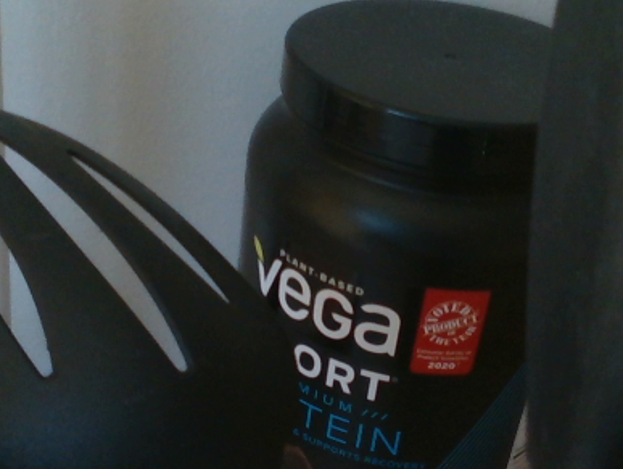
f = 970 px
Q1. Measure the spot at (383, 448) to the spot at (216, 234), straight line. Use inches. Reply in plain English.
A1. The 3D distance between the spot at (383, 448) and the spot at (216, 234) comes to 5.9 in.

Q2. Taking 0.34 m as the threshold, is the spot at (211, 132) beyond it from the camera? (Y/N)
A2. Y.

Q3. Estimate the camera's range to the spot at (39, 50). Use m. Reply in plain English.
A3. In camera coordinates, the spot at (39, 50) has a depth of 0.397 m.

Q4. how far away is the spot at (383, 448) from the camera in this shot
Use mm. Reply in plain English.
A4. From the viewpoint of this photo, the spot at (383, 448) is 356 mm away.

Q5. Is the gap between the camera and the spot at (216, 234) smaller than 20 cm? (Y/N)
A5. N.

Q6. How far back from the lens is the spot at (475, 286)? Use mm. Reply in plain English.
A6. The spot at (475, 286) sits 313 mm from the camera.

